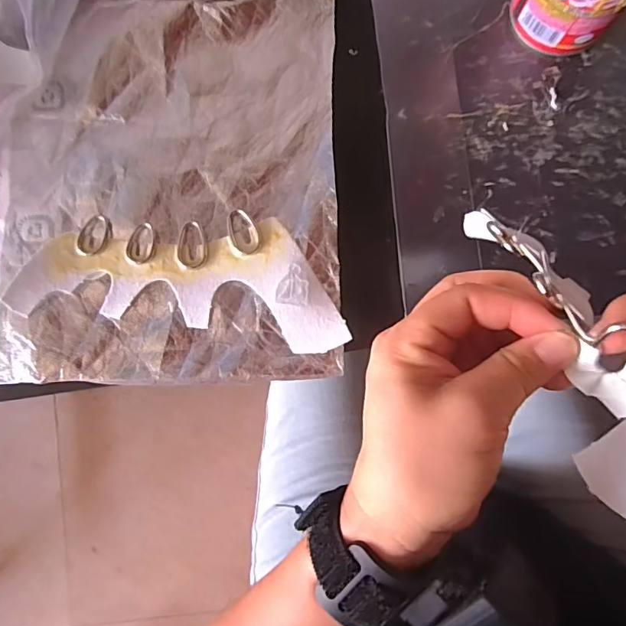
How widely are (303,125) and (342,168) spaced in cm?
4.4

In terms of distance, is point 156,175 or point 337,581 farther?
point 156,175

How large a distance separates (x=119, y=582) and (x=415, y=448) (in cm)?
107.8

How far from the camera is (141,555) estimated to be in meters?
1.013

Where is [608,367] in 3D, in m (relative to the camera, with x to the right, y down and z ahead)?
(0.113, 0.021, 0.190)

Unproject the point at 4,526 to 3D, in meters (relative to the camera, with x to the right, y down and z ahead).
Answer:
(-0.696, 0.478, 1.073)

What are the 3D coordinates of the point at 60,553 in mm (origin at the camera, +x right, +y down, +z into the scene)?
(-539, 512, 1024)

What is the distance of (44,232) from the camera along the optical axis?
0.321 m

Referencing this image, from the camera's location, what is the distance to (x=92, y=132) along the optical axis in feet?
1.077

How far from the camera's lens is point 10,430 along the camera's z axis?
109.4 cm

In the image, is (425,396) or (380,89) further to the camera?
(380,89)

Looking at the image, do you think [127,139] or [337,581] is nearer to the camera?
[337,581]

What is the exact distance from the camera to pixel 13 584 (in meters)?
1.005

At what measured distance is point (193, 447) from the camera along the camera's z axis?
3.341 feet

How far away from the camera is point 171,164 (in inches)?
12.75

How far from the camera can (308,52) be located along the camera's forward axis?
0.329 m

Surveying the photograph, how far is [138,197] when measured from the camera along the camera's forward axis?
1.053 feet

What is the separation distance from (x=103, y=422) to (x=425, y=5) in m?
1.007

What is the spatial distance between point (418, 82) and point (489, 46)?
5.8cm

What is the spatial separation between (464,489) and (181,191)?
251 mm

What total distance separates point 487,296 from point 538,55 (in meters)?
0.219
